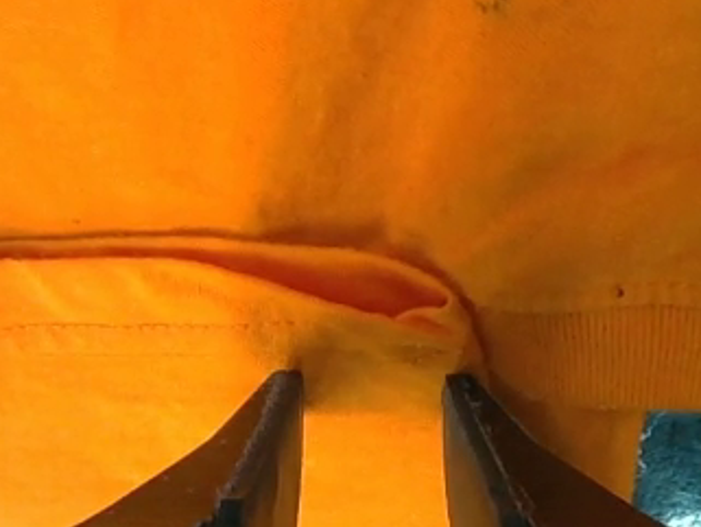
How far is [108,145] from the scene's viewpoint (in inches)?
5.41

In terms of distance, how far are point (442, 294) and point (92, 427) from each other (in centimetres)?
7.7

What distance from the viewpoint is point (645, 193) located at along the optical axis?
0.120m

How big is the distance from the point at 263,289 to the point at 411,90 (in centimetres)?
4.1

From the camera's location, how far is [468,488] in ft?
0.359

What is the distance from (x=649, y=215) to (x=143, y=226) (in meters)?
0.080

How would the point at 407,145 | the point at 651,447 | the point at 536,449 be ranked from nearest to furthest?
1. the point at 536,449
2. the point at 407,145
3. the point at 651,447

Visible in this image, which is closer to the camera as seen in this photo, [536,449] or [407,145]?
[536,449]

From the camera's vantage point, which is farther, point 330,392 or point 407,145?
point 330,392

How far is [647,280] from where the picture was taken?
125 mm

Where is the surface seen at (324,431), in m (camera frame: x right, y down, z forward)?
(-0.005, 0.030, 0.155)

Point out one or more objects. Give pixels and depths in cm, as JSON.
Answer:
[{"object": "ribbed collar", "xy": [623, 357], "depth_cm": 13.0}]

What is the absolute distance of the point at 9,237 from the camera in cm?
15.1

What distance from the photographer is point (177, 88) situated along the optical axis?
0.130 meters

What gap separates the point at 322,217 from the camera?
0.446 feet

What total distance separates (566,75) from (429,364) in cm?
5.3

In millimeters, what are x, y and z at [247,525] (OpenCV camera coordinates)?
(-11, 27, 88)

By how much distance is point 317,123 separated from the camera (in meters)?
0.128
